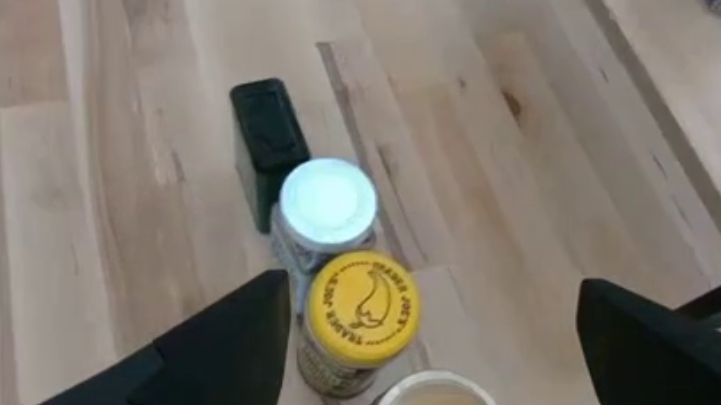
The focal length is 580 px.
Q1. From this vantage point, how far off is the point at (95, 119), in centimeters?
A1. 39.5 centimeters

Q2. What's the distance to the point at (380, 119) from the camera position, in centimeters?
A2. 42.9 centimeters

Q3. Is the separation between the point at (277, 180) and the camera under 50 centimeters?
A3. Yes

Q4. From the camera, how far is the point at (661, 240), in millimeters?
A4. 416 millimeters

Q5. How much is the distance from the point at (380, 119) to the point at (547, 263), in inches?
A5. 6.3 inches

